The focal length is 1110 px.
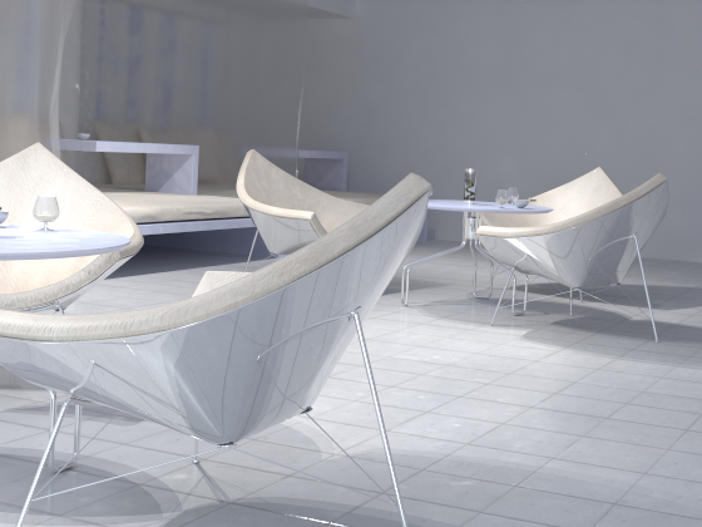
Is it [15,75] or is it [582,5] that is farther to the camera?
[582,5]

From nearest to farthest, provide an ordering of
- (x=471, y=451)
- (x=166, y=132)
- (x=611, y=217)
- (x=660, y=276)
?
(x=471, y=451), (x=611, y=217), (x=660, y=276), (x=166, y=132)

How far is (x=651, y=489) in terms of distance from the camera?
2726mm

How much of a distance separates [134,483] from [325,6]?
7.71 meters

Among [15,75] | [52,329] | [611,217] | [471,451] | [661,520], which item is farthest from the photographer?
[15,75]

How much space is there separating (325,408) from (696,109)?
639 cm

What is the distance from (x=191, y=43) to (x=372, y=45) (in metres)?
2.58

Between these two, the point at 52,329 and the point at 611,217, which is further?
the point at 611,217

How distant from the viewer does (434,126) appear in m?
10.0

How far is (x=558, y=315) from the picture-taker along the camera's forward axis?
221 inches

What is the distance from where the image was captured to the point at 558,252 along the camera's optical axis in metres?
4.89

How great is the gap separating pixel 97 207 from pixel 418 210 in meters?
2.01

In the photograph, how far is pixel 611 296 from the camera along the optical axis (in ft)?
21.2

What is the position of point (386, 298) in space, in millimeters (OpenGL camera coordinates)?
(195, -184, -6017)

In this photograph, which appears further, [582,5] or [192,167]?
[582,5]

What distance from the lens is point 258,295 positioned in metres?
2.01

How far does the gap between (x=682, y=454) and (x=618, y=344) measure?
179 cm

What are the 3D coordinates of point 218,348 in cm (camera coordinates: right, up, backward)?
(-24, -15, -205)

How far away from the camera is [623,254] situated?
503cm

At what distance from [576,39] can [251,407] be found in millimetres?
7772

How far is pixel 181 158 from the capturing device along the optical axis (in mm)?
8094

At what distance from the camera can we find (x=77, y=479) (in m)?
2.69

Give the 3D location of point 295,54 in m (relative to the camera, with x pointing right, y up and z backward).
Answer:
(-0.39, 1.46, -7.75)
